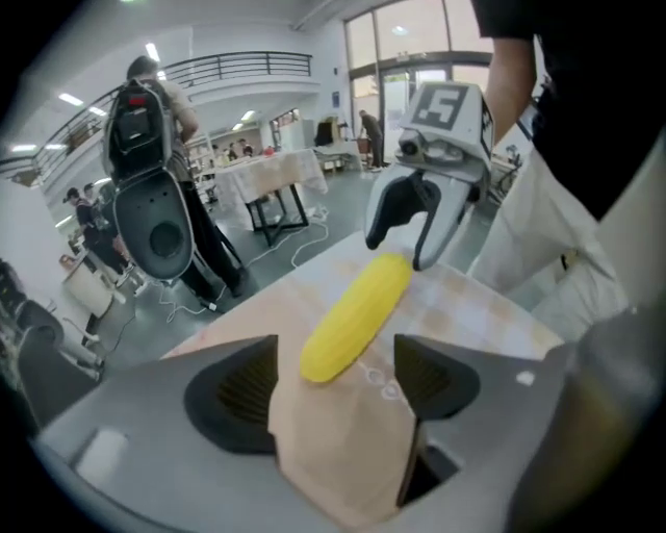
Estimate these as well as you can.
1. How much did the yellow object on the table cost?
Can't tell from the photo
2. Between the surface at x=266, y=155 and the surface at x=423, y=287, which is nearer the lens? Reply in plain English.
The surface at x=423, y=287 is in front.
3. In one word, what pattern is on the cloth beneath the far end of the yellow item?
Checkered
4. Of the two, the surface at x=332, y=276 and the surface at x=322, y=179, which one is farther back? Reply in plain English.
That's the surface at x=322, y=179.
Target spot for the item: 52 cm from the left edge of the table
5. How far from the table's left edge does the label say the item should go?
52 cm
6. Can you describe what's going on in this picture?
A gripper in the foreground faces a table where a yellow, corn-like object lies on a cloth, with a second gripper device just behind it. A person in light trousers stands close by on the right, and another wearing a large dark pack stands on the left. Behind them is a bright, white-walled room with more tables, a few other people and a railed upper level.
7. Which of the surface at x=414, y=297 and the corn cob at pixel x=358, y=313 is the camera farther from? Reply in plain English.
The surface at x=414, y=297 is farther.
